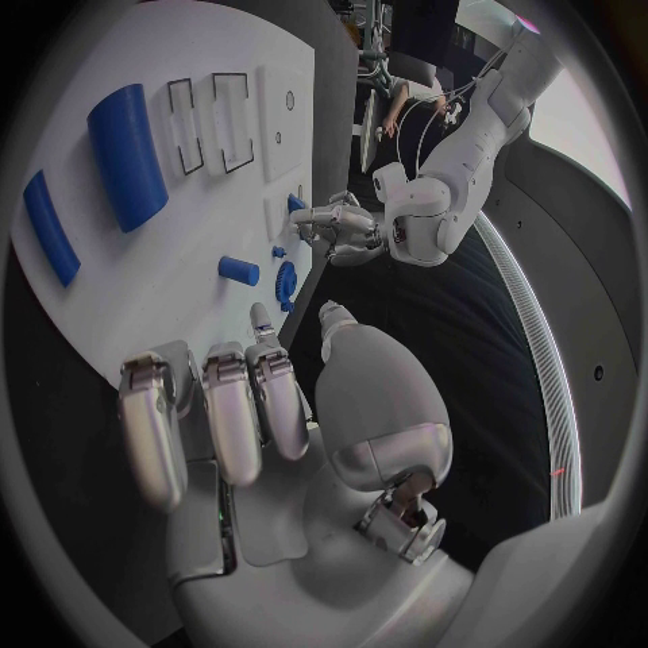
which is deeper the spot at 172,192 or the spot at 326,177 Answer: spot at 326,177
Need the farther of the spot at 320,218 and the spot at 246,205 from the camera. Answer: spot at 320,218
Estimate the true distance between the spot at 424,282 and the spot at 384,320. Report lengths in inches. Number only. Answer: 20.5
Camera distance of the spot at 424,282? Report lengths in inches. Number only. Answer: 46.5
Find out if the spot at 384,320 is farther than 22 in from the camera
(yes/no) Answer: Yes
